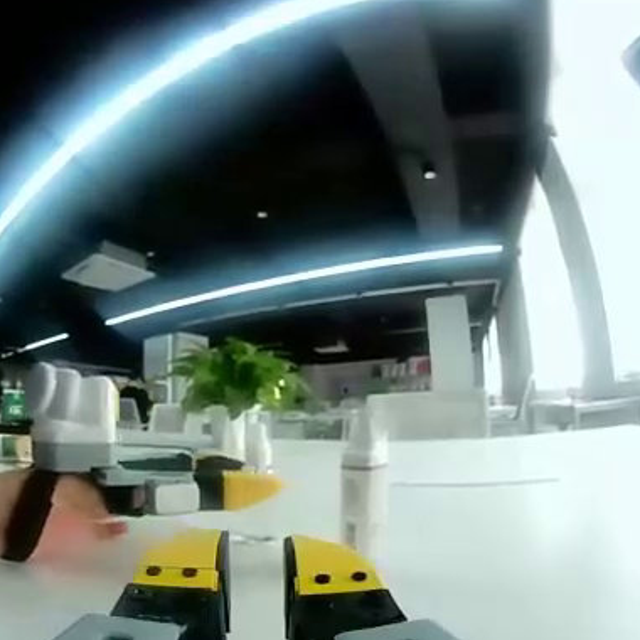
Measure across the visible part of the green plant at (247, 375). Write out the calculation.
True size ≈ 30.3 cm
Endpoints: (188, 385), (296, 367)
Size in the image = sqrt((296 - 188)^2 + (385 - 367)^2) = 109 px
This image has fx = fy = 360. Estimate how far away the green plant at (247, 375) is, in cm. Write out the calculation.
Depth = focal length * true size / size in the image = 360 * 30.3 / 109 = 100.1 cm
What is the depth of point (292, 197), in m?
2.886
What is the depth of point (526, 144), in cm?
186.6
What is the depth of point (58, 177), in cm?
231.7
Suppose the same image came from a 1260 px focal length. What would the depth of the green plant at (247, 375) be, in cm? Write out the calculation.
Depth = focal length * true size / size in the image = 1260 * 30.3 / 109 = 350.3 cm
